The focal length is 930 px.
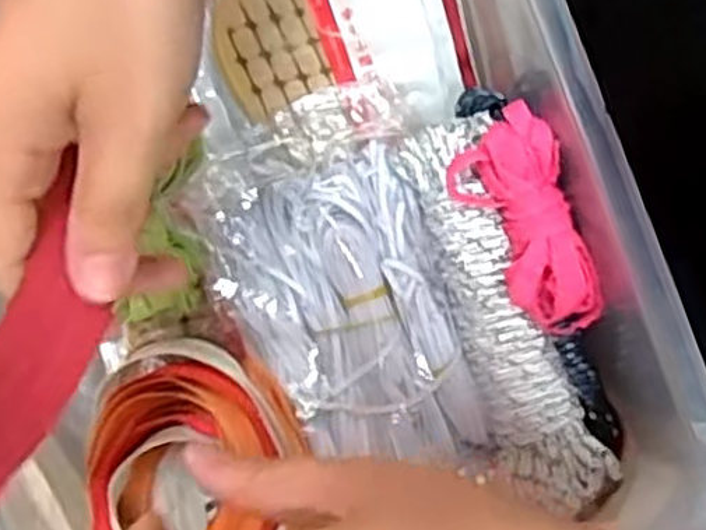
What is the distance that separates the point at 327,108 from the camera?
0.397 m

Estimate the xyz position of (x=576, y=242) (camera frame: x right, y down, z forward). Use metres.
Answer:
(0.087, -0.009, 0.353)

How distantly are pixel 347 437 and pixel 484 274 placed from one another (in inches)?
3.51

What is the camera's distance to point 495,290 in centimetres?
36.8

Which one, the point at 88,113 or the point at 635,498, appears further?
the point at 635,498

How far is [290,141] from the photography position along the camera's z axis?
39.2cm

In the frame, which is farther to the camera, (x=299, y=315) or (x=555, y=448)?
(x=299, y=315)

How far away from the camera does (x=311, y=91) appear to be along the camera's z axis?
402 mm

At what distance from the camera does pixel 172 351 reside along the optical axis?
14.90 inches

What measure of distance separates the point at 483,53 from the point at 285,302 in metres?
0.142

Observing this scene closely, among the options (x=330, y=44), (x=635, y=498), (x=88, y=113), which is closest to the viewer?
(x=88, y=113)

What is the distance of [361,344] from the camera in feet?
1.257

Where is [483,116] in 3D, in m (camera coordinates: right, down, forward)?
(0.053, -0.061, 0.377)

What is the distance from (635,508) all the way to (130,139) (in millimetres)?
229

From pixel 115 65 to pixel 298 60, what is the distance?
165 mm

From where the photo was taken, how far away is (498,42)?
0.415m

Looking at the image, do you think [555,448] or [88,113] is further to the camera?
[555,448]

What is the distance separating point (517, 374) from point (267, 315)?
109 millimetres

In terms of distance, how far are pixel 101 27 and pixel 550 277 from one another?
0.192 m

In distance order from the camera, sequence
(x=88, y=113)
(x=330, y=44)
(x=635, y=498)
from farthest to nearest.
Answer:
(x=330, y=44) → (x=635, y=498) → (x=88, y=113)

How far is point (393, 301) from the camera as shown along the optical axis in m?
0.384

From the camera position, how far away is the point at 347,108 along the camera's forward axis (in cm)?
40.0

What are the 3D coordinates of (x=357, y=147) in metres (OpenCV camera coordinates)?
(0.002, -0.051, 0.403)
